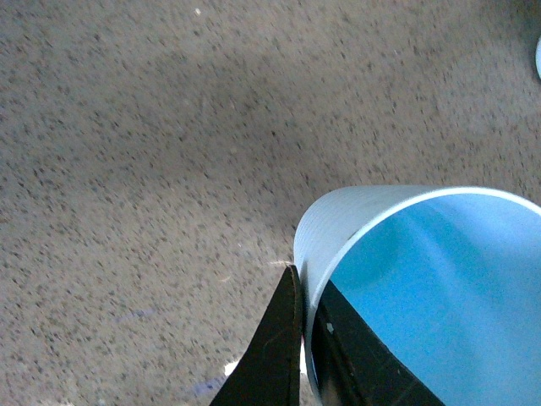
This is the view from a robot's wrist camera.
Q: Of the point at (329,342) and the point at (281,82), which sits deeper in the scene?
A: Comparing the point at (281,82) and the point at (329,342), the more distant object is the point at (281,82).
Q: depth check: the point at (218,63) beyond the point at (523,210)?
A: Yes
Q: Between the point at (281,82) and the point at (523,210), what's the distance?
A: The straight-line distance between the point at (281,82) and the point at (523,210) is 154 millimeters.
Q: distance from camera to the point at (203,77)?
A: From the lens, the point at (203,77) is about 197 millimeters away.
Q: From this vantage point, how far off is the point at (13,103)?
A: The depth at the point at (13,103) is 178 millimeters.
